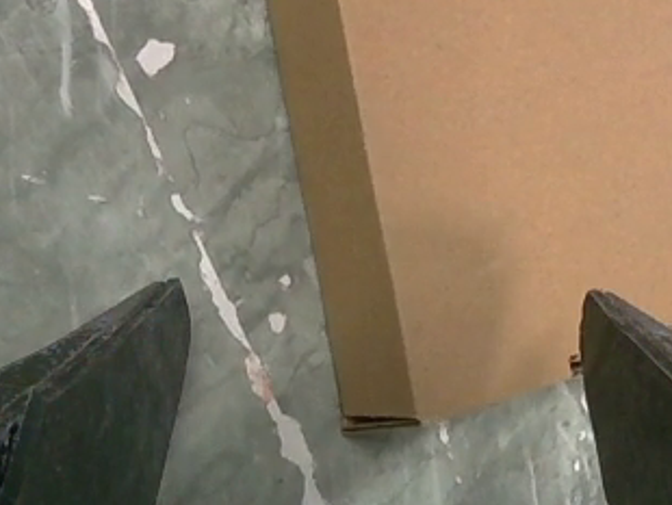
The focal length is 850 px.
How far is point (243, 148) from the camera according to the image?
181mm

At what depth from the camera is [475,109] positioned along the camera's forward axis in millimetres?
173

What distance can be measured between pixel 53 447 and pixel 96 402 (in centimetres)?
1.3

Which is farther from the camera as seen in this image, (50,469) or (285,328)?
(285,328)

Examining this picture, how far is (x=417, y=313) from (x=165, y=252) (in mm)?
51

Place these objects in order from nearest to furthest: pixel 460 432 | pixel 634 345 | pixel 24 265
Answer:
pixel 634 345 < pixel 24 265 < pixel 460 432

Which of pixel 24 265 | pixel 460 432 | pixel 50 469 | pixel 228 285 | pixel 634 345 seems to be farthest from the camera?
pixel 460 432

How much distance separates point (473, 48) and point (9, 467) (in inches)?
4.96

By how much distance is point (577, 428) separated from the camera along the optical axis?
221mm

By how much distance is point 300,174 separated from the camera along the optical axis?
18.5cm

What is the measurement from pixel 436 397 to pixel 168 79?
0.274 ft

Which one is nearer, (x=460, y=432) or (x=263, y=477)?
(x=263, y=477)

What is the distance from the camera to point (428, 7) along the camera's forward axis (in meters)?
0.173

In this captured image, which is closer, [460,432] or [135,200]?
[135,200]

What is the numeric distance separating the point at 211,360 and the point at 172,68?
0.060m

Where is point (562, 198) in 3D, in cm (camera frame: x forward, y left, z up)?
(18.0, -4.9, 1.2)

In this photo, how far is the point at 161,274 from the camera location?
0.168 meters

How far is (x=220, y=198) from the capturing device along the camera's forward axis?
177mm

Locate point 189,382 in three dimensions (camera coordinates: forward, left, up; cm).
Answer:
(16.8, 2.8, -2.5)

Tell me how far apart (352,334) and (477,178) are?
41 mm

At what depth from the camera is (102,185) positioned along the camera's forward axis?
0.164m

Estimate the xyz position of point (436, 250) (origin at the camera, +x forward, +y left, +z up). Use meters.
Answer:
(0.163, -0.020, 0.001)

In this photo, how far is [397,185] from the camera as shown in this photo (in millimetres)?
162
